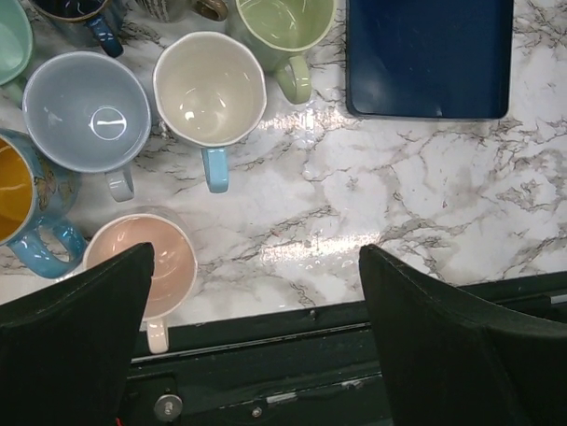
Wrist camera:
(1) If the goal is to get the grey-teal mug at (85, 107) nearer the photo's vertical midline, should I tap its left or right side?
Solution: left
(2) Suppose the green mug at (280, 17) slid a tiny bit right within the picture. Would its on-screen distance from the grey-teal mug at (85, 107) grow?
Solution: yes
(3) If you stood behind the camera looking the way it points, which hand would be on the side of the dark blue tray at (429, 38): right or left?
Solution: right
